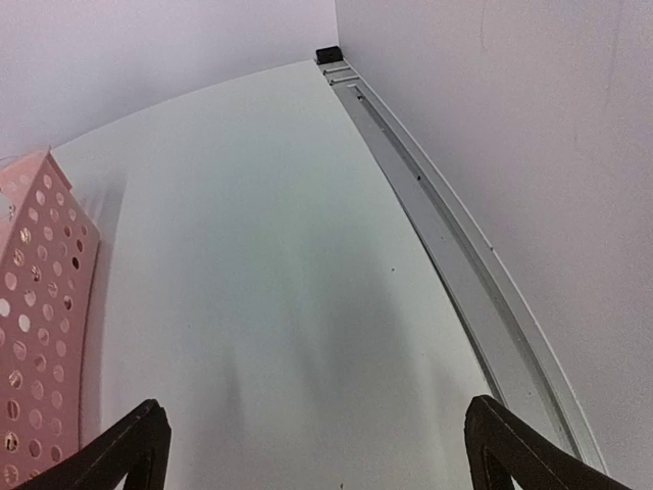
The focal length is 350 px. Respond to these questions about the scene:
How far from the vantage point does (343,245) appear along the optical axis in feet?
0.68

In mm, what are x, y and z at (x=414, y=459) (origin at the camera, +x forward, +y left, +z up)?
(131, -42, -94)

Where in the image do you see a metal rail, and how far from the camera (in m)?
[459,256], 0.213 m

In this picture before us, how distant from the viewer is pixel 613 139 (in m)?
0.10

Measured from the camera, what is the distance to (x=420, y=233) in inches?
8.67

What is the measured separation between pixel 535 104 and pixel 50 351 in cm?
27.3

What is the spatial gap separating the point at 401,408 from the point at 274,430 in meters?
0.06

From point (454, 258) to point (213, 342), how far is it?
0.15 m

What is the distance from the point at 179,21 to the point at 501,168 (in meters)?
0.36

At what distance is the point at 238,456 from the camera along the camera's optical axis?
13.9 centimetres

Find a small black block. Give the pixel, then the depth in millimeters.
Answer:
(327, 53), 397 millimeters

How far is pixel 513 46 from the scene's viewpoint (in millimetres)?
131

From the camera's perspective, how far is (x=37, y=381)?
12.4cm

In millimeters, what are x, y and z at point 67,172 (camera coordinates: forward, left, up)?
(311, 276, 81)

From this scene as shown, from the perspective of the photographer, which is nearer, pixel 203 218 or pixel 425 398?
pixel 425 398

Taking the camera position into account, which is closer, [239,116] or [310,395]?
[310,395]

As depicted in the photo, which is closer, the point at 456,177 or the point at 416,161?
the point at 456,177

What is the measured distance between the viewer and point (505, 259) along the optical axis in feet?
0.66

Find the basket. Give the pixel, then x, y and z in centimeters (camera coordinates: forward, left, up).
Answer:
(41, 287), at (14.8, 15.1, -2.3)

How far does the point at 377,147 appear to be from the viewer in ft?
0.91
